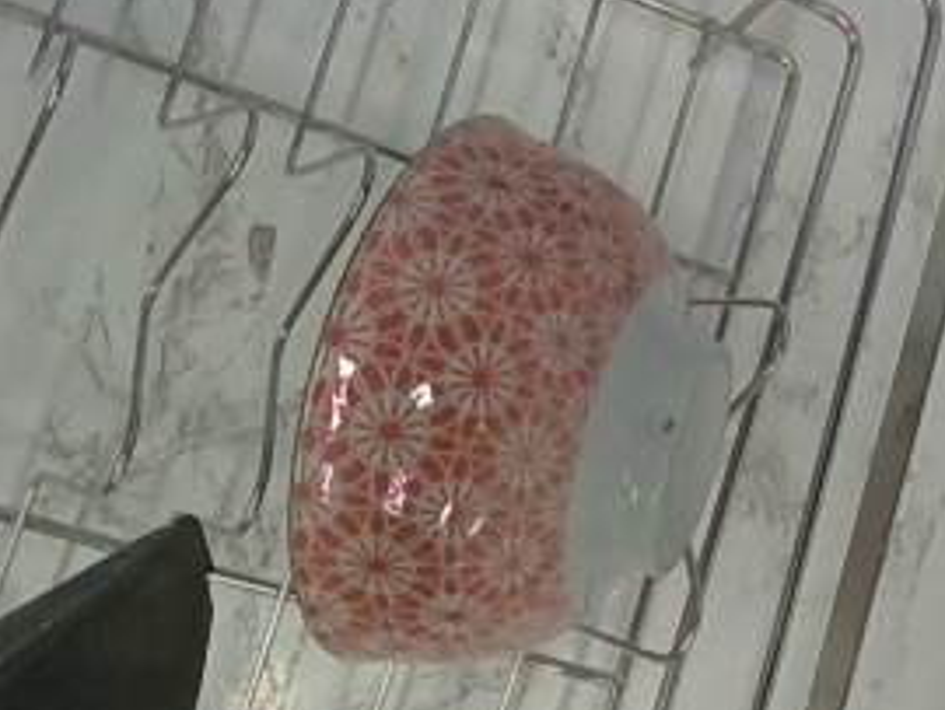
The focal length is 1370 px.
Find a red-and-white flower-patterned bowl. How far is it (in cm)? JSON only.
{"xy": [509, 456], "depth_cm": 23.7}
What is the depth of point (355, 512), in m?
0.238
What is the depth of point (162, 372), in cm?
33.8
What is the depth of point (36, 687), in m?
0.106
